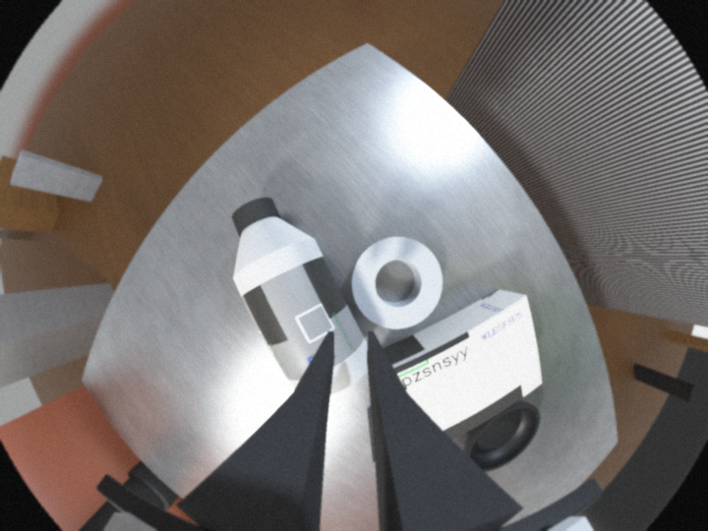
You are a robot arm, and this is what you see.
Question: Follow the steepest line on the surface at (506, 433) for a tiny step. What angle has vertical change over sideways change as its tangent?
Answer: Around 0 deg

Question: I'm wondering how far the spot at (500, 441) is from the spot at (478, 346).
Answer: Around 154mm

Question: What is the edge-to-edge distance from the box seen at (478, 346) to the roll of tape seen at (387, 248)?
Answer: Around 13mm

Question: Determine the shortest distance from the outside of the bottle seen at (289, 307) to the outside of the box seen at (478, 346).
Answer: Around 9mm

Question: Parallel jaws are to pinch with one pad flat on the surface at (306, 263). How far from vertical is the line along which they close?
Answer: Around 48 deg

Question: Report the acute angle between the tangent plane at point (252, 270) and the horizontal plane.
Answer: Around 12 deg

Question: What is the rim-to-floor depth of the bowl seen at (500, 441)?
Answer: Around 18mm

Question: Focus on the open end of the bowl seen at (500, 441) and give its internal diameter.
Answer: Around 78mm

